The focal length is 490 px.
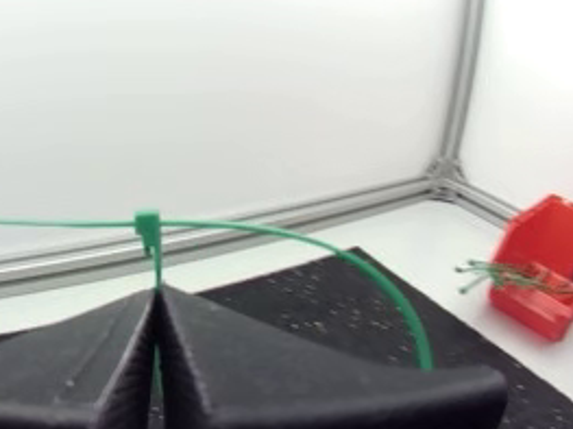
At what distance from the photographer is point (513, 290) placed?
59.5cm

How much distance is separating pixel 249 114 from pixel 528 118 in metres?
0.56

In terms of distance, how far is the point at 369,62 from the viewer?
786 mm

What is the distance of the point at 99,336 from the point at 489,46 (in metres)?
0.99

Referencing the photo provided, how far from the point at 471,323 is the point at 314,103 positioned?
395 millimetres

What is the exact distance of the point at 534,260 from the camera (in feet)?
2.54

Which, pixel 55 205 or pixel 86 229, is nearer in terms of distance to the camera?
pixel 55 205

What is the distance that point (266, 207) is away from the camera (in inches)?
30.28

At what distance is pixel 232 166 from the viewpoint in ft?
2.29

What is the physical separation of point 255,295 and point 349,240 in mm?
244

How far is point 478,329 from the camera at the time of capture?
0.61 meters

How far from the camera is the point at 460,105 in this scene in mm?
948

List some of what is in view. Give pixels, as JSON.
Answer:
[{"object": "green cable tie", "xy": [351, 260]}]

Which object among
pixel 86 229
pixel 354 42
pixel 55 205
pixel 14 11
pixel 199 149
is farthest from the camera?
pixel 354 42

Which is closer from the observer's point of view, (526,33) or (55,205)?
(55,205)

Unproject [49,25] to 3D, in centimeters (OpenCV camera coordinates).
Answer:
(-24.8, -20.4, 45.7)

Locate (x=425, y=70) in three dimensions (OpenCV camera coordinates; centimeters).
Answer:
(27.6, -26.1, 89.1)

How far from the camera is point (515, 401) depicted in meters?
0.47
